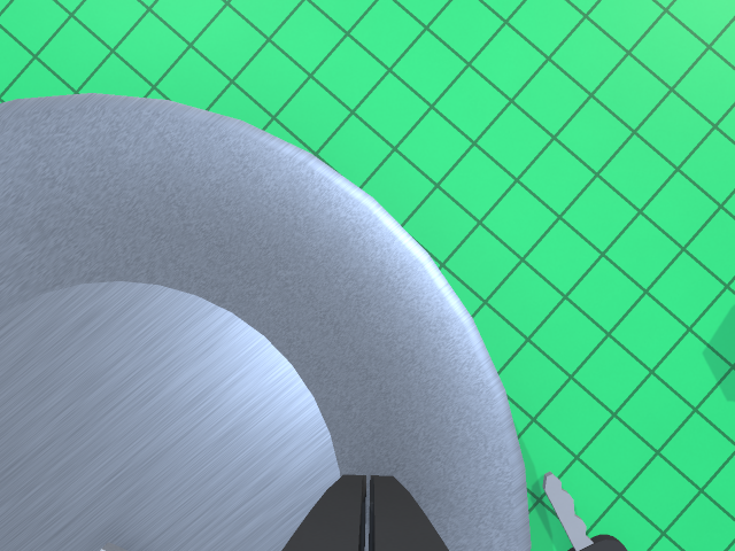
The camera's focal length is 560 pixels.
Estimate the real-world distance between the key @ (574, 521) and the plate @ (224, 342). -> about 10.9 centimetres
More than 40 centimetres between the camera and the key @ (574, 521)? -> no
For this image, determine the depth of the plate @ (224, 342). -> about 15.5 centimetres
